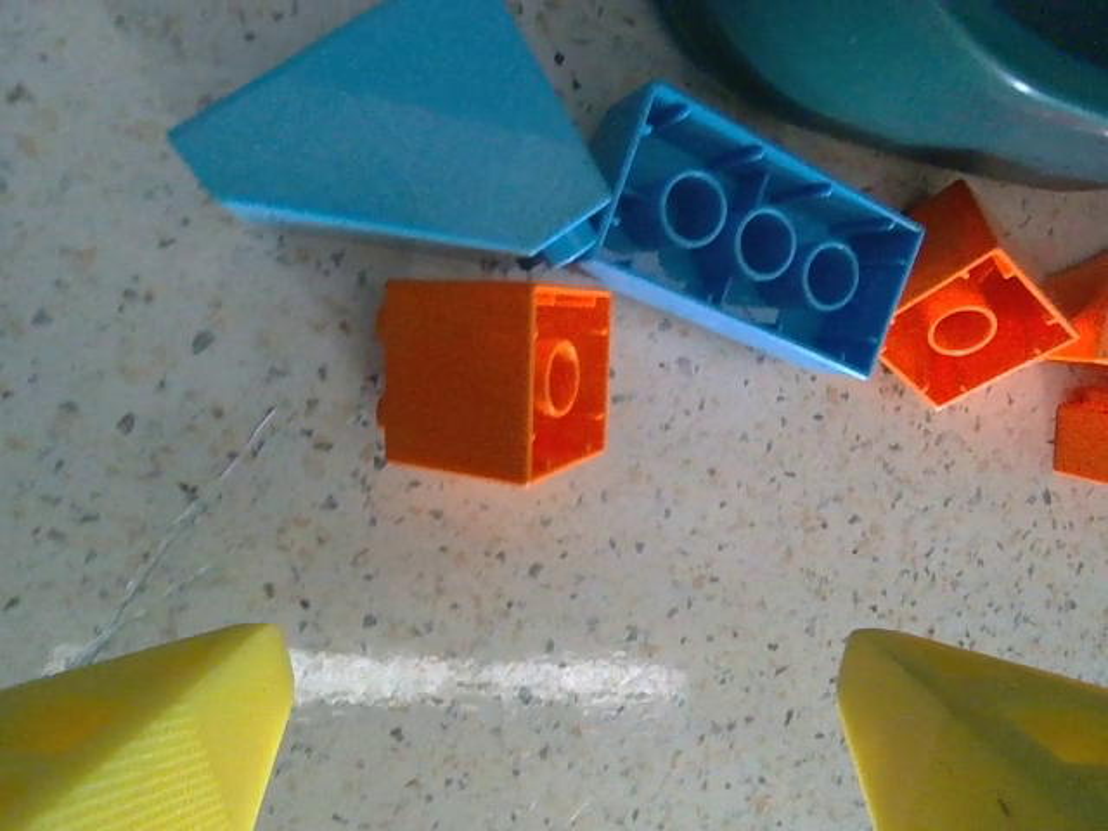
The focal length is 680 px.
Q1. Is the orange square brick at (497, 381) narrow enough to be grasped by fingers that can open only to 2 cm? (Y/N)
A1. N.

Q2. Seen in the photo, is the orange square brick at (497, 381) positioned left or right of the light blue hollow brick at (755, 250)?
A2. Left.

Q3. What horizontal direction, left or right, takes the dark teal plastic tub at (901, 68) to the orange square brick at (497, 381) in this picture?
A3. Left.

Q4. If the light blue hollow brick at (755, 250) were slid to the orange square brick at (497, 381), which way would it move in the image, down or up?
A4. Down.

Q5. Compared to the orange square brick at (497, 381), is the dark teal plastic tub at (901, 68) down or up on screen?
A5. Up.

